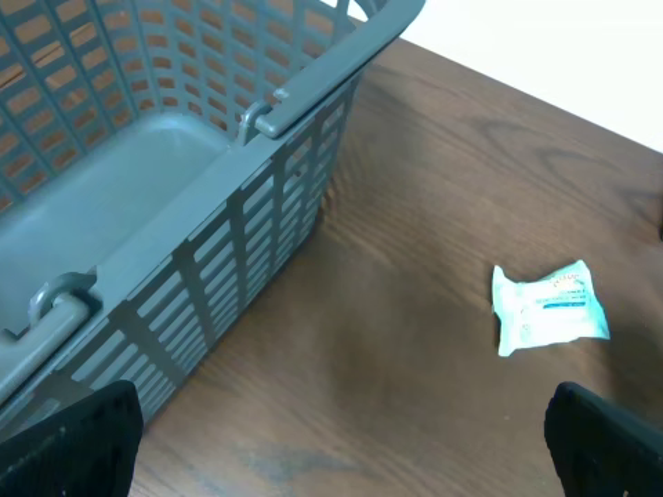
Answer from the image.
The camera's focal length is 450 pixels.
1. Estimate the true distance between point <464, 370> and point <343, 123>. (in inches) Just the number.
10.3
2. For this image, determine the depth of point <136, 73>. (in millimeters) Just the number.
459
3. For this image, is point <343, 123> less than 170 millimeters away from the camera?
no
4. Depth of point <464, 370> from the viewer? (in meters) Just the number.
0.424
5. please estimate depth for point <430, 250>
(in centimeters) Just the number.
48.3
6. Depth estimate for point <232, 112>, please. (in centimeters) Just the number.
46.1
